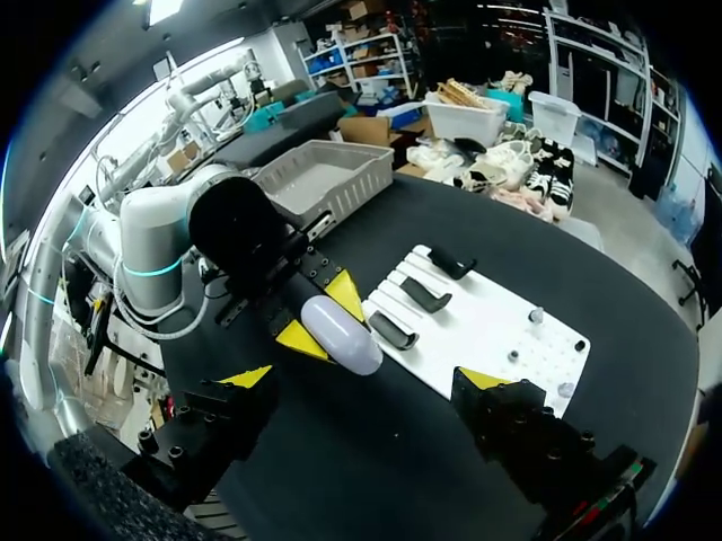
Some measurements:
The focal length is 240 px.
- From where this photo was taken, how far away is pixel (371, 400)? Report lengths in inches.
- 10.0 in.
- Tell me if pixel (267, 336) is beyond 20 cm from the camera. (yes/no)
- Yes.
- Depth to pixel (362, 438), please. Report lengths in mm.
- 229 mm.
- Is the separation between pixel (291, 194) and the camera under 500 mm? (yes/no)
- No.
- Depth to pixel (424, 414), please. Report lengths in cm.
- 23.0 cm.
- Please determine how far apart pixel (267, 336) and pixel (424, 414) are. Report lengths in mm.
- 254 mm.
